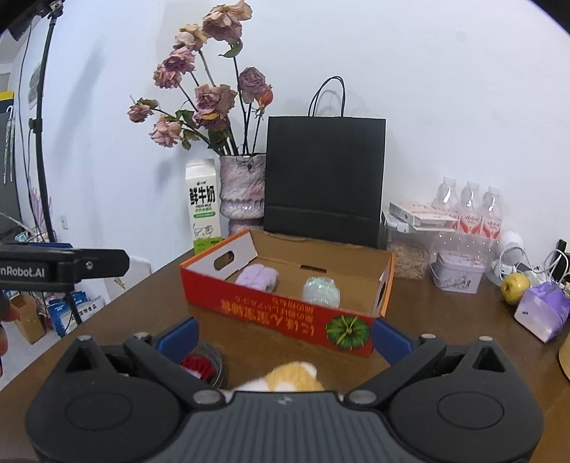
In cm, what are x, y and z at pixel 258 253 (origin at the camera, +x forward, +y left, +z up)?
(60.9, 6.4, 1.0)

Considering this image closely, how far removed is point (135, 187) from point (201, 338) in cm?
73.8

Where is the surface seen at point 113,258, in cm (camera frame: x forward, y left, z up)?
(14.5, 11.2, 0.0)

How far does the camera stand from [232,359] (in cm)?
32.3

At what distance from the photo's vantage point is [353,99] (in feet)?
1.694

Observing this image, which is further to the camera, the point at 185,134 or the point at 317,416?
the point at 185,134

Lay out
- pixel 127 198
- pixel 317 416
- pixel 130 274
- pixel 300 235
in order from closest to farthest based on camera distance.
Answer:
1. pixel 317 416
2. pixel 300 235
3. pixel 127 198
4. pixel 130 274

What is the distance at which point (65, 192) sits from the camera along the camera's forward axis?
1.031 metres

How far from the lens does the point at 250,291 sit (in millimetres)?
359

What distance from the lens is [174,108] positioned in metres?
0.666

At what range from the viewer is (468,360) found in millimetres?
65

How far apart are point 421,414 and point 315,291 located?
0.334 m

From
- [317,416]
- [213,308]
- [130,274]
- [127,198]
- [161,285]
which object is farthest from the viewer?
[130,274]

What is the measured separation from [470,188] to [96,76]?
4.549 ft

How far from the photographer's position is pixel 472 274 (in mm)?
444

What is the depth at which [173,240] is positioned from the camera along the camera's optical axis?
855mm

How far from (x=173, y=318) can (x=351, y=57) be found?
0.659 m

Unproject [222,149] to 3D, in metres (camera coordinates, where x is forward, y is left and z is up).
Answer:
(0.567, 0.149, 0.253)

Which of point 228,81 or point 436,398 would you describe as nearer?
point 436,398

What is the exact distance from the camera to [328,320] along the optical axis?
0.324 m

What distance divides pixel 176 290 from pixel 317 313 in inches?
11.52

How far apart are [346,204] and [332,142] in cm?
12.6
